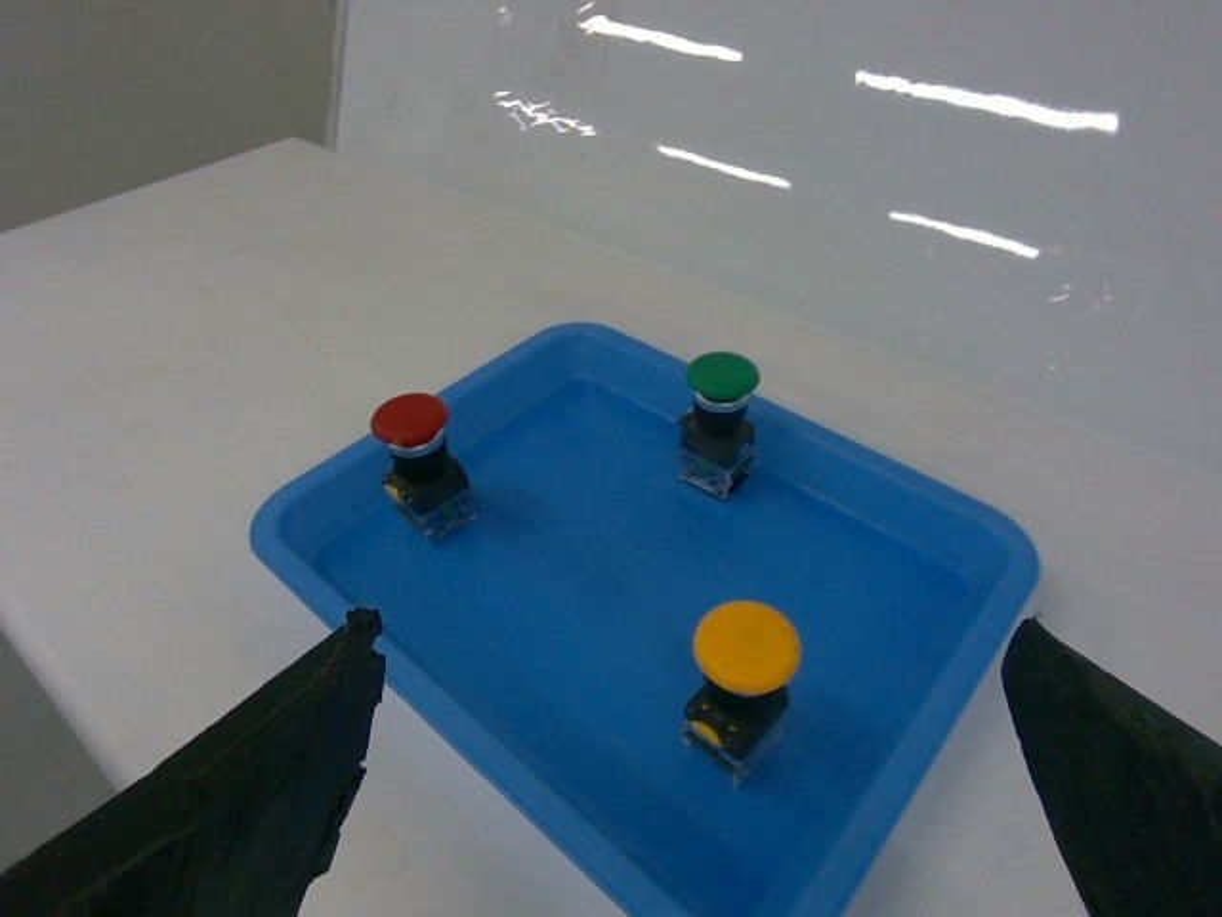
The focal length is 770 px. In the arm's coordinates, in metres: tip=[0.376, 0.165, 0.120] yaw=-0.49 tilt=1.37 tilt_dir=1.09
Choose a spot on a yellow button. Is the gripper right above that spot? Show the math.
Yellow button: pixel (747, 644)
Going straight down, the gripper lands: below the picture
Gap right in the picture ≈ 0.032 m
Gap up in the picture ≈ 0.104 m
Picture right, in the arm's axes = (cos(yaw), sin(yaw)) = (cos(-0.49), sin(-0.49)) = (0.882, -0.471)
Picture up, in the arm's axes = (-sin(yaw), cos(yaw)) = (0.471, 0.882)
Move = gap right × picture right + gap up × picture up = 0.032 × (0.882, -0.471) + 0.104 × (0.471, 0.882) = (0.077, 0.077) m
New position = tip + move = (0.376, 0.165) + (0.077, 0.077) = (0.453, 0.242) m
Distance to move = √(0.077² + 0.077²) = 0.109 m
Lined up (within 0.02 m)? 0.109 ≥ 0.02, so no
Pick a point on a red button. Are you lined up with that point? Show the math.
Red button: pixel (413, 419)
Going straight down, the gripper lands: below the picture
Gap right in the picture ≈ -0.115 m
Gap up in the picture ≈ 0.235 m
Picture right, in the arm's axes = (cos(yaw), sin(yaw)) = (cos(-0.49), sin(-0.49)) = (0.882, -0.471)
Picture up, in the arm's axes = (-sin(yaw), cos(yaw)) = (0.471, 0.882)
Move = gap right × picture right + gap up × picture up = -0.115 × (0.882, -0.471) + 0.235 × (0.471, 0.882) = (0.009, 0.261) m
New position = tip + move = (0.376, 0.165) + (0.009, 0.261) = (0.385, 0.426) m
Distance to move = √(0.009² + 0.261²) = 0.261 m
Lined up (within 0.02 m)? 0.261 ≥ 0.02, so no
